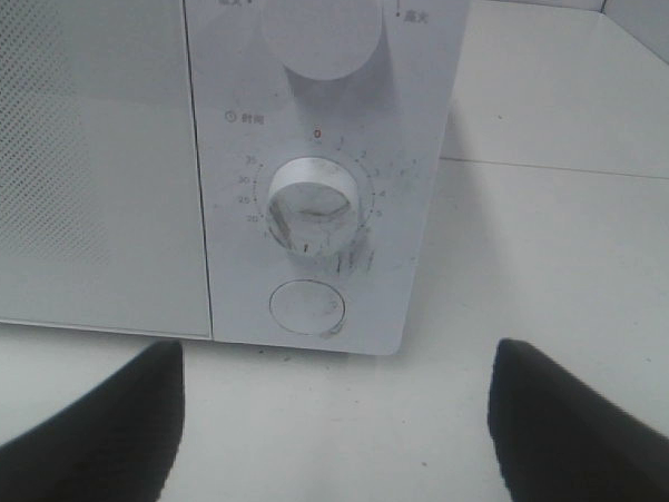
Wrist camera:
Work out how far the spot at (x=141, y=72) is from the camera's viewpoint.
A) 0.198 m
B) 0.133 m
A

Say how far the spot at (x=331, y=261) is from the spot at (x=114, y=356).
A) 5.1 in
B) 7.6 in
A

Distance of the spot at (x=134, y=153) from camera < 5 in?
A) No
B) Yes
A

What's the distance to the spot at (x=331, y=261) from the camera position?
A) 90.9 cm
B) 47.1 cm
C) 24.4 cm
C

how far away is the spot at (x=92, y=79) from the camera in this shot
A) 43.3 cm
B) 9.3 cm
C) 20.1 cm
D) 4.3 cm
C

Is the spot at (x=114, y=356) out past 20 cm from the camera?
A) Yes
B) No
A

